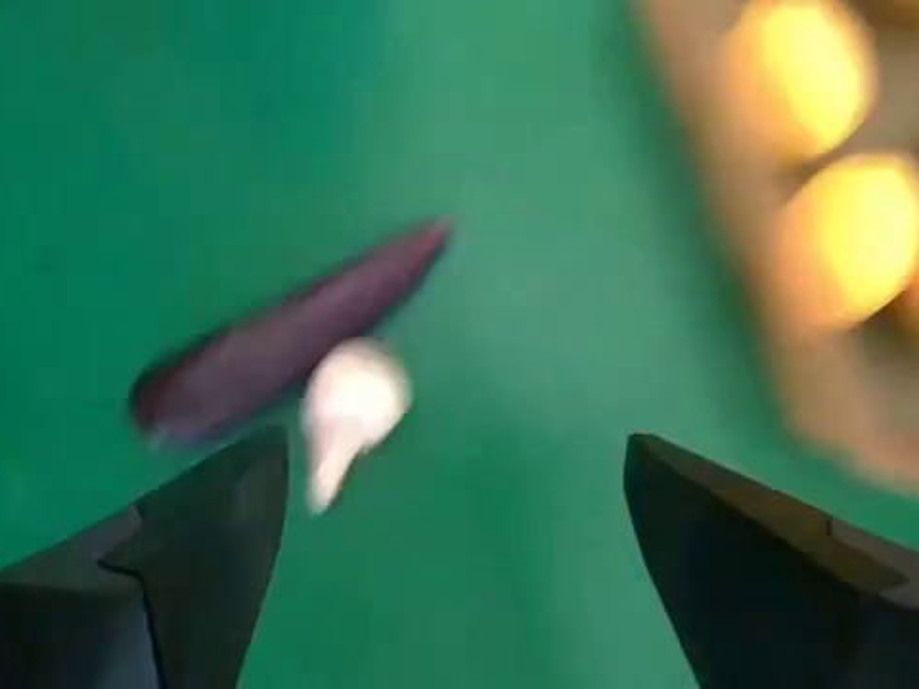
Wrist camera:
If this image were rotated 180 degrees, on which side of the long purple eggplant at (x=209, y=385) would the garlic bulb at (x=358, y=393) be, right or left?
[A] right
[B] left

B

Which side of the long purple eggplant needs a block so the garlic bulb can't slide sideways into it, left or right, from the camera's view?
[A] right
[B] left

A

